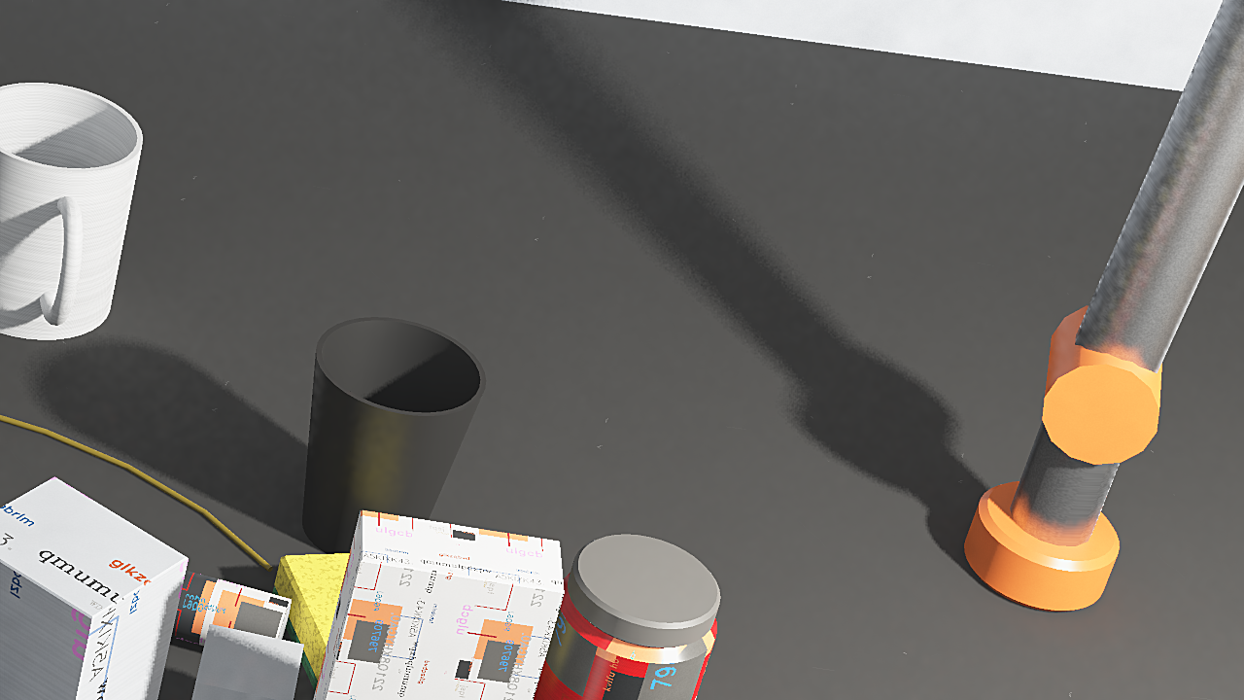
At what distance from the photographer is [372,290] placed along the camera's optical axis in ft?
6.458

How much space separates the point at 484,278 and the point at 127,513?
350 mm

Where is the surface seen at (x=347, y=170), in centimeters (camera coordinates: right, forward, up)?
(-16.7, 207.7, 10.9)

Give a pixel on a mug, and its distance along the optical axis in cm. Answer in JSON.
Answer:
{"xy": [61, 207], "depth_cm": 178.8}

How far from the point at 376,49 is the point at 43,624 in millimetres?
824

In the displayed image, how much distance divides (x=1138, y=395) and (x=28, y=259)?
591 millimetres

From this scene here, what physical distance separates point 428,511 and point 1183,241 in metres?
0.411

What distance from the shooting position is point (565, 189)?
2.124 metres

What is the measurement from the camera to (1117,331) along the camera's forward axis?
1.783 metres

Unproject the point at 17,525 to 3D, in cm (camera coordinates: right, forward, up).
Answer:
(-26.3, 148.6, -7.6)

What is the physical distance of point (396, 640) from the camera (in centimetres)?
148.4

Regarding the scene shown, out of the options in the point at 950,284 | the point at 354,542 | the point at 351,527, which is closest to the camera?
the point at 354,542

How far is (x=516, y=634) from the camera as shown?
58.54 inches

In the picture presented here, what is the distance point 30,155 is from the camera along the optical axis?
1.879 metres

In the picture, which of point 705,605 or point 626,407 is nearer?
point 705,605

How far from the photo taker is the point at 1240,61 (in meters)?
1.697

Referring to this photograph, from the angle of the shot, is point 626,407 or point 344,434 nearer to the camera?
point 344,434

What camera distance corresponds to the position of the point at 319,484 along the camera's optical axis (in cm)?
172.5
